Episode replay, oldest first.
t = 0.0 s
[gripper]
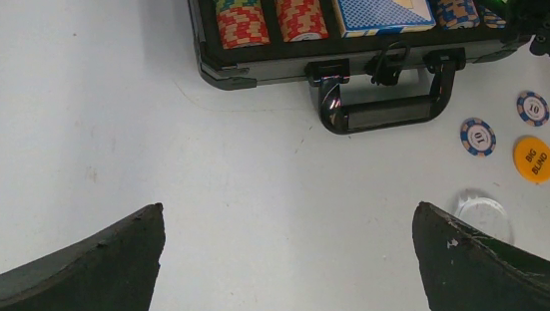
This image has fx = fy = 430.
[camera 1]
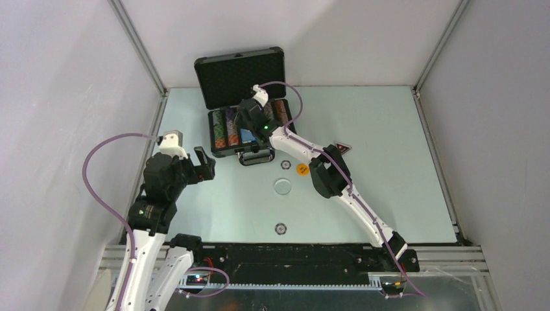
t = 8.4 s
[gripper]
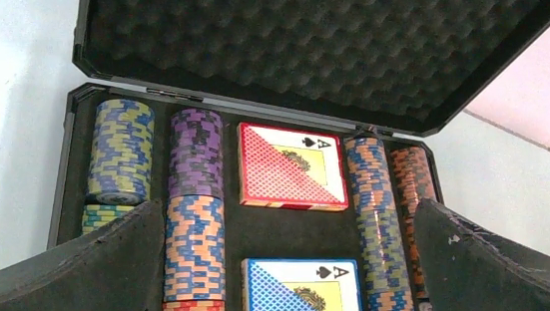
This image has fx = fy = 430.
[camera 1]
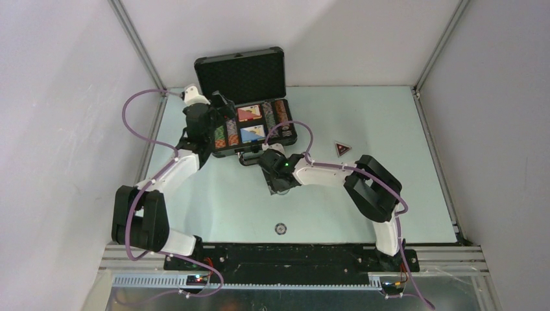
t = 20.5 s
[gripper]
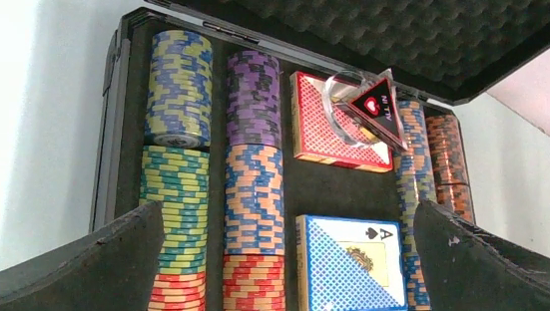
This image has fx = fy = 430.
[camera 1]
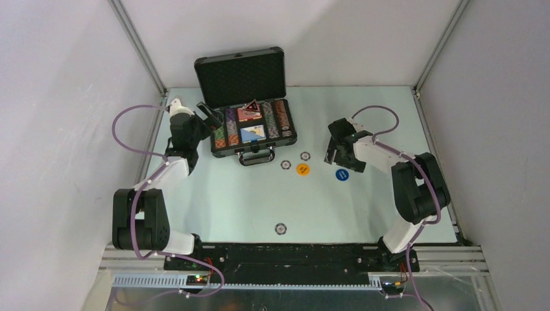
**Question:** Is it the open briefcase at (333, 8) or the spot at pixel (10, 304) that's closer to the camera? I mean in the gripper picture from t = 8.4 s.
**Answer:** The spot at pixel (10, 304), I think.

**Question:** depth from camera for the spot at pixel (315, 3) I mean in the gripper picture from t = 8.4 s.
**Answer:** Depth: 31.2 centimeters.

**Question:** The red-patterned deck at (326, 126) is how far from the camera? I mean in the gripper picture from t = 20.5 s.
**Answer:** 31.6 centimeters.

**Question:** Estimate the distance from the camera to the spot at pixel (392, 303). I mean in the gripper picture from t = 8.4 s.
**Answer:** The depth is 32.1 centimeters.

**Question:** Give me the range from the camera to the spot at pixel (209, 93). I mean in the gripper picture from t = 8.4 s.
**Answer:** 33.7 centimeters, roughly.

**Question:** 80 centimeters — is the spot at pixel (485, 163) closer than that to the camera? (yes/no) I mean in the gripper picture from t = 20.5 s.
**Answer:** Yes

